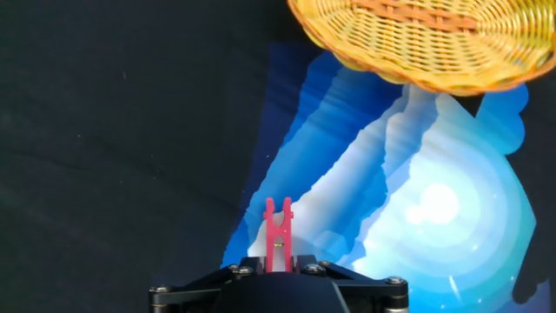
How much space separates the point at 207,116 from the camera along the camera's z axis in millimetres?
298

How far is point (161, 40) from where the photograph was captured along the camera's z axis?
12.06 inches

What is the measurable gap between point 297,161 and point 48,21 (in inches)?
8.66

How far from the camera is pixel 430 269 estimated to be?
29.1 centimetres

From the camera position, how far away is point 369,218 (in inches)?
11.57

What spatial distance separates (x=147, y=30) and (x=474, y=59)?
25.7 centimetres

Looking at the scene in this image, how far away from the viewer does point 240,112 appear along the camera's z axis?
0.987 ft

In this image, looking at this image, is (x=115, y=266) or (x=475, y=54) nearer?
(x=115, y=266)

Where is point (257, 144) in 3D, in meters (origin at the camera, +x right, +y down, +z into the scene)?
(-0.018, -0.013, 0.298)

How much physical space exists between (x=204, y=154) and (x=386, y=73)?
14.5 cm

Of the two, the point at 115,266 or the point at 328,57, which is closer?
the point at 115,266

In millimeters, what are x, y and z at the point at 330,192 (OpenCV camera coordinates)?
(37, 23, 295)

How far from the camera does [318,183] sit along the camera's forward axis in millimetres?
296

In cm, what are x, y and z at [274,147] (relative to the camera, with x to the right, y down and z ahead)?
(-0.5, -1.1, 29.8)

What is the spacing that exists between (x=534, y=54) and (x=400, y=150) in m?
0.121

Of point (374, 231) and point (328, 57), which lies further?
point (328, 57)

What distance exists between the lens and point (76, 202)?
0.280m

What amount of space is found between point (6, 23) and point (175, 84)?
5.44 inches

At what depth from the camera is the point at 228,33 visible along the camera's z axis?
12.26 inches

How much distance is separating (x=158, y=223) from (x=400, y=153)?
18.9cm

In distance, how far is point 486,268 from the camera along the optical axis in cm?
29.4
